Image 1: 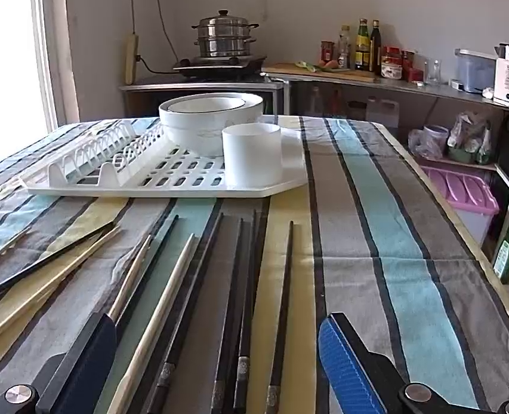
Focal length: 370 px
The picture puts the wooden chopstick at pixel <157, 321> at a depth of 23.6cm.
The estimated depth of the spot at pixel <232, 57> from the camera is 144.7cm.
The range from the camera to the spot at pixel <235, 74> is 143.3cm.
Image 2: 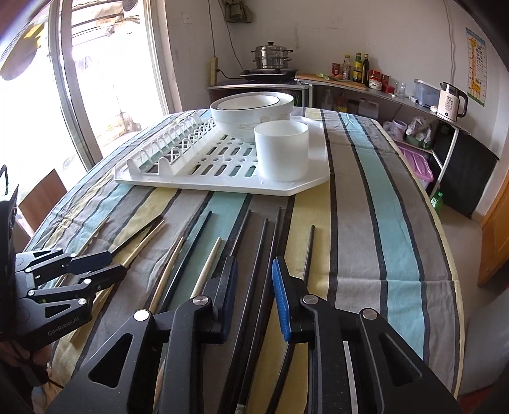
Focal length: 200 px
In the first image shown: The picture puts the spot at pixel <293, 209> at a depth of 39.3cm.
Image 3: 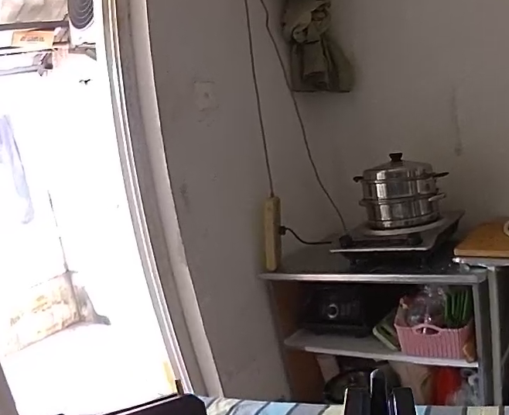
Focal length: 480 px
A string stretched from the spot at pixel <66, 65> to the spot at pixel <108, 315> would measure 174.7cm.
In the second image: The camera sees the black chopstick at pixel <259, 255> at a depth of 18.2cm.
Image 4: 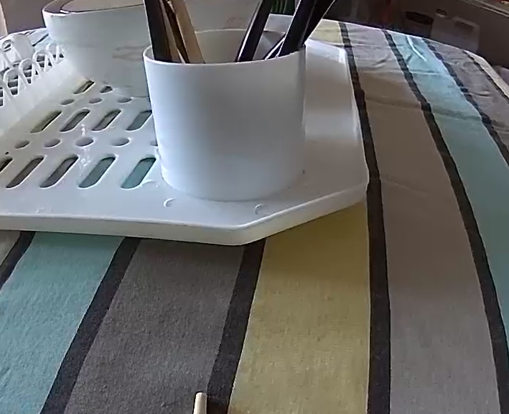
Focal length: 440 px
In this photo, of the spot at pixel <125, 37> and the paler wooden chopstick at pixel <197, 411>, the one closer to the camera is the paler wooden chopstick at pixel <197, 411>.
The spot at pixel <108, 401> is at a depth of 12.3cm.
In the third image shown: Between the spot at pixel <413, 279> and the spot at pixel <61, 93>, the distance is 278.2cm.
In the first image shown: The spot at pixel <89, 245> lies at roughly 32.7cm from the camera.
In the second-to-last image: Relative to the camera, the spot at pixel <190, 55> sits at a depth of 139.7cm.
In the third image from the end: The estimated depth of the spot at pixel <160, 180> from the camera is 26.8cm.
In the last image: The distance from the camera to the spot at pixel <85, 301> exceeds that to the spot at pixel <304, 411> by 3.0cm.
